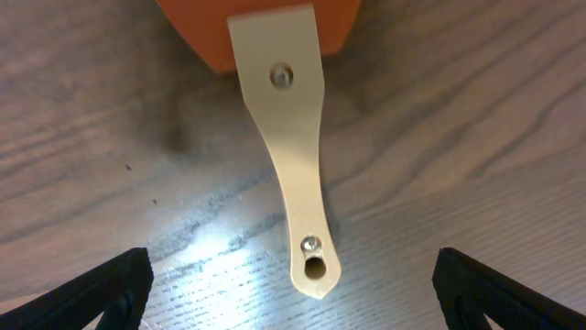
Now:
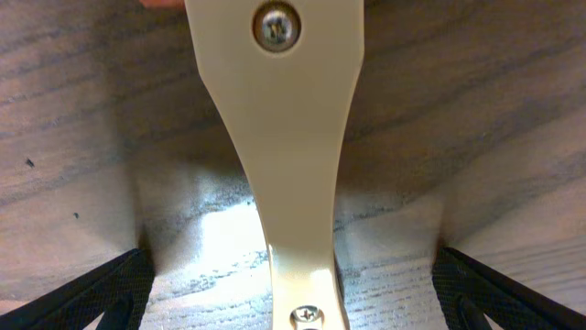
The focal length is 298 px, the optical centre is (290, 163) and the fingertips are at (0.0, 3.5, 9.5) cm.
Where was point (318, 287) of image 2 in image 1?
[316, 217]
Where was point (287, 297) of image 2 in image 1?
[296, 231]
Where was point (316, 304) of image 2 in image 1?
[315, 234]
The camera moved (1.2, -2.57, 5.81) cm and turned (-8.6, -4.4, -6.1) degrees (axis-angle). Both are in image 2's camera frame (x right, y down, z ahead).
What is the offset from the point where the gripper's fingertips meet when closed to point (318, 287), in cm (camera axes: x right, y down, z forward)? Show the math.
Match in image 1: (316, 217)
Lens distortion: small
Without the rotation = (316, 217) rotated by (8.6, 4.4, 6.1) degrees = (335, 176)
Disparity in y = 176 - 287 = -111 px
Pixels from centre = 176 - 163 = 13 px
Depth = (focal length × move down - pixels from centre × move ahead) / disparity = (298 × (-2.57) - 13 × 5.81) / (-111) = (-765.86 - 75.53) / (-111) = -841.39 / (-111) = 7.6 cm
Right of the camera = (x - centre x) × depth / focal length = (318 - 290) × 7.6 / 298 = 0.7 cm
Down from the camera = (y - centre y) × depth / focal length = (287 - 163) × 7.6 / 298 = 3.2 cm
From the fingertips = (right, down, depth) - fingertips = (0.7, 3.2, 7.6) - (0.0, 3.5, 9.5) = (0.7, -0.3, -1.9) cm
Would closing now pinch that exact spot? maybe
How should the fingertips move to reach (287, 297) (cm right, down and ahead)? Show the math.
Match in image 1: (296, 231)
Lens distortion: small
Without the rotation = (296, 231) rotated by (8.6, 4.4, 6.1) degrees = (314, 187)
Disparity in y = 187 - 297 = -110 px
Pixels from centre = 187 - 163 = 24 px
Depth = (focal length × move down - pixels from centre × move ahead) / disparity = (298 × (-2.57) - 24 × 5.81) / (-110) = (-765.86 - 139.44) / (-110) = -905.3 / (-110) = 8.2 cm
Right of the camera = (x - centre x) × depth / focal length = (287 - 290) × 8.2 / 298 = -0.1 cm
Down from the camera = (y - centre y) × depth / focal length = (297 - 163) × 8.2 / 298 = 3.7 cm
From the fingertips = (right, down, depth) - fingertips = (-0.1, 3.7, 8.2) - (0.0, 3.5, 9.5) = (-0.1, 0.2, -1.3) cm
Would closing now pinch that exact spot? yes
